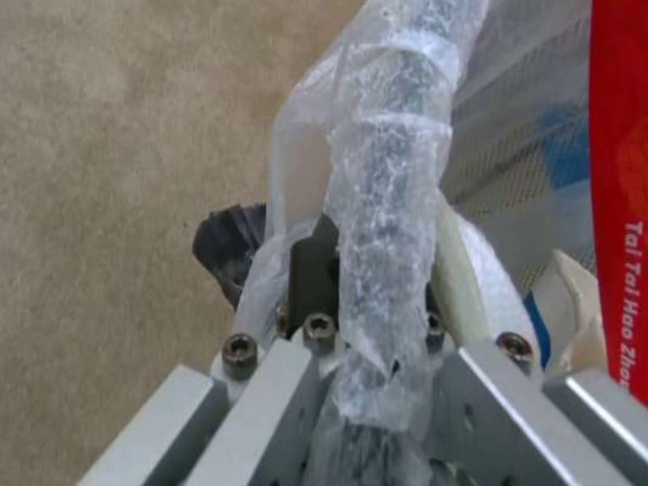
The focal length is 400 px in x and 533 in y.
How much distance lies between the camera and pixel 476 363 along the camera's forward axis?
8.7cm

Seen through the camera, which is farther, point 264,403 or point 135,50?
point 135,50

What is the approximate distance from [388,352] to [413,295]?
13 millimetres

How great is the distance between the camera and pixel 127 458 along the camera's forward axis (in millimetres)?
68

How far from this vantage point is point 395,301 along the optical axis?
101mm

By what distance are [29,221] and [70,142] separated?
0.098 meters

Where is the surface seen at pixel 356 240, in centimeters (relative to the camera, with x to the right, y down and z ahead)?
(0.9, 0.0, 10.7)

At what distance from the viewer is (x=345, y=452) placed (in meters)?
0.094

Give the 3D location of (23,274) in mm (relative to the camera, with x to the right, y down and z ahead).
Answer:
(-313, 25, 400)

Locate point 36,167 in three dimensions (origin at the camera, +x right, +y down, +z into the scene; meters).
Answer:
(-0.342, -0.068, 0.455)

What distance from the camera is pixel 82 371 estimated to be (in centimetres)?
38.1

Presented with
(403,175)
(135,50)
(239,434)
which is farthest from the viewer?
(135,50)

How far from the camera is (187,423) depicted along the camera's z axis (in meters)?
0.076

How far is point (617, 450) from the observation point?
0.249 ft

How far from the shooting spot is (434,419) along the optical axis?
0.099 meters

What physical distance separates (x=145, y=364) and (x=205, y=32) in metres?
0.446

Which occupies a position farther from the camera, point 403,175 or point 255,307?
point 255,307

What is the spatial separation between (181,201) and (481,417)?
477 mm

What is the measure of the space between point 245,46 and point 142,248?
1.156 ft

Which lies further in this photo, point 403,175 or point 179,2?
point 179,2

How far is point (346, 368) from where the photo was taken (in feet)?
0.324

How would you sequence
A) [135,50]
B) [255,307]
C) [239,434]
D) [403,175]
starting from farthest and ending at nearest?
[135,50]
[255,307]
[403,175]
[239,434]

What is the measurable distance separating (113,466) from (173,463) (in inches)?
0.40
